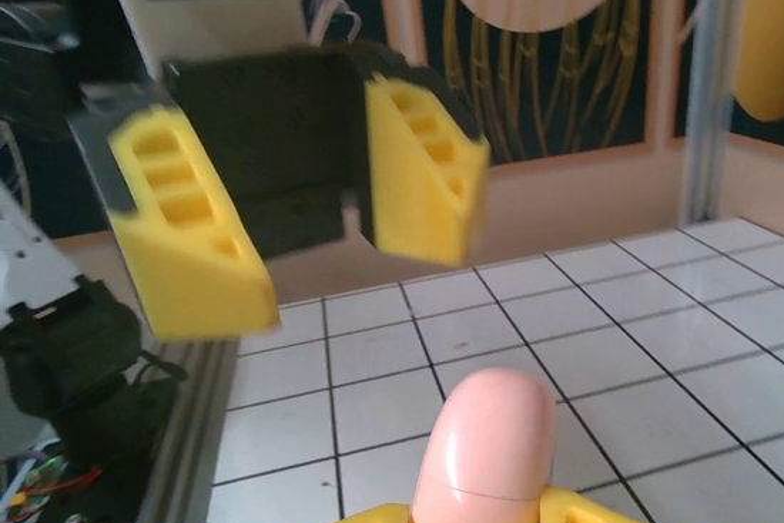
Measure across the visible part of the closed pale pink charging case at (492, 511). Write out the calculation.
True size ≈ 1.9 cm
Edges: (413, 497), (538, 520)
Apparent size = √((538 - 413)² + (520 - 497)²) = 127 px
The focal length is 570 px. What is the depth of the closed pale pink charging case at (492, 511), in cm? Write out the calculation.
Depth = focal length · true size / apparent size = 570 · 1.9 / 127 = 8.5 cm
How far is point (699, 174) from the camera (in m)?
0.84
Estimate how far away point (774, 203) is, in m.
0.74
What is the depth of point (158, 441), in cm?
49.0
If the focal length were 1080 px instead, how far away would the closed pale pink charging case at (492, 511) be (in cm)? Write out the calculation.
Depth = focal length · true size / apparent size = 1080 · 1.9 / 127 = 16.2 cm
